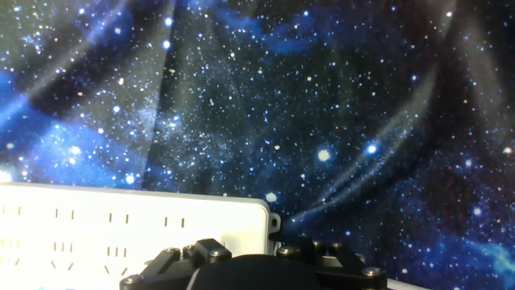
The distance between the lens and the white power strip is 0.271 metres.
